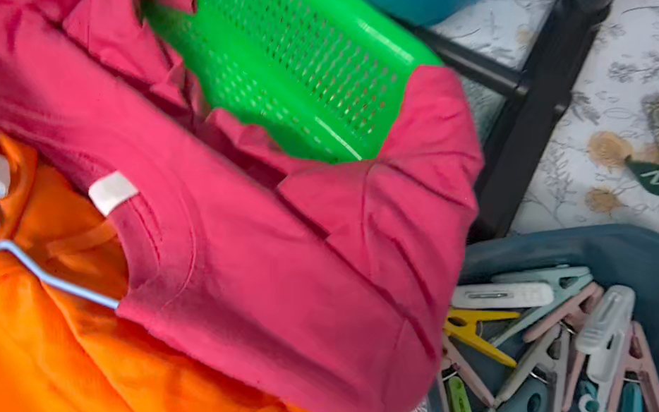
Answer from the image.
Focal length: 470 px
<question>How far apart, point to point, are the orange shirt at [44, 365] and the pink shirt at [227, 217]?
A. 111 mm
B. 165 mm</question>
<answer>A</answer>
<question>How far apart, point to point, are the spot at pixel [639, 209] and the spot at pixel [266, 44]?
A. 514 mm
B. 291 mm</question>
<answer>B</answer>
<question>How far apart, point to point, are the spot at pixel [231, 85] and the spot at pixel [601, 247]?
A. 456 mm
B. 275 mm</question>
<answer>B</answer>
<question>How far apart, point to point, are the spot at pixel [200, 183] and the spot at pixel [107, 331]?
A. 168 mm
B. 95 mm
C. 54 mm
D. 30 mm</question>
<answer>B</answer>
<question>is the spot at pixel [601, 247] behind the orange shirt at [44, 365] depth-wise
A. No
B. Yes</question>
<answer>B</answer>
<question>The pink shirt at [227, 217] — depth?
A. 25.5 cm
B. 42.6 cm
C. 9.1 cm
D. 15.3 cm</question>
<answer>A</answer>
